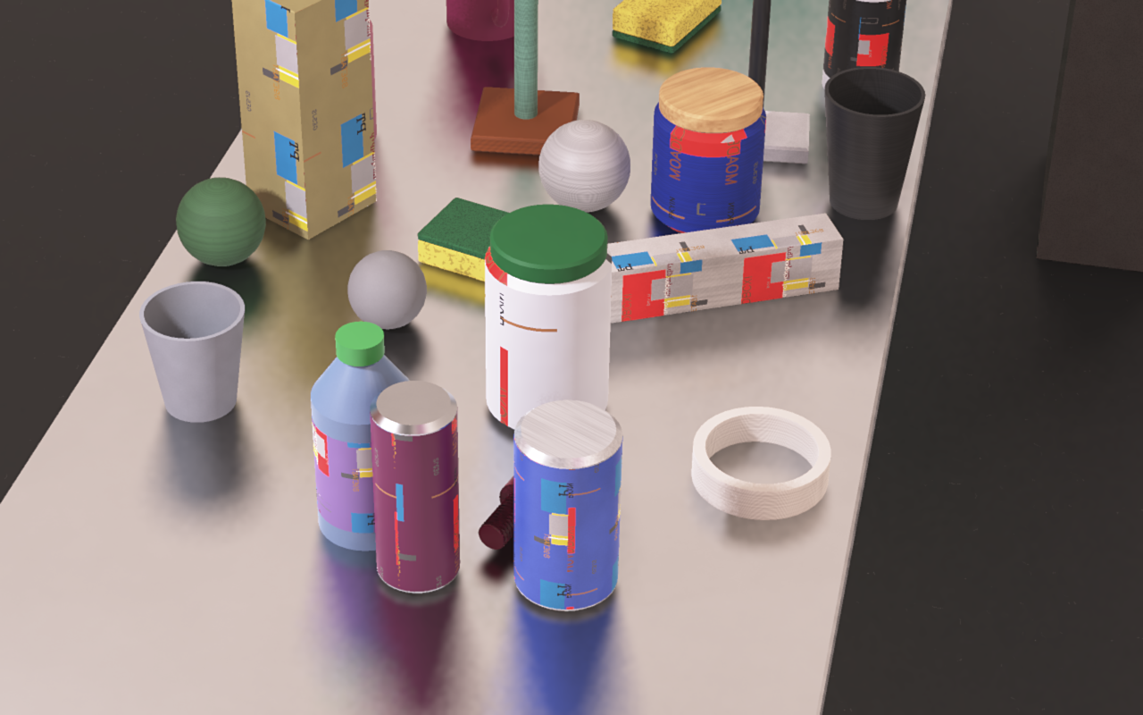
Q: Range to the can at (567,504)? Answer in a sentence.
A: The distance between the lens and the can at (567,504) is 4.7 ft.
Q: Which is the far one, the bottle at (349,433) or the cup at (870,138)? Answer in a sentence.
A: Out of the bottle at (349,433) and the cup at (870,138), the one further from the camera is the cup.
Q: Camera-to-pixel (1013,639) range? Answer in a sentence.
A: Measured from the camera, pixel (1013,639) is 8.5 ft away.
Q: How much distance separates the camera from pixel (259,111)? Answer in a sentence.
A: In this image, the depth of pixel (259,111) is roughly 5.9 ft.
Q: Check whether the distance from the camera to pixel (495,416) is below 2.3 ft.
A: no
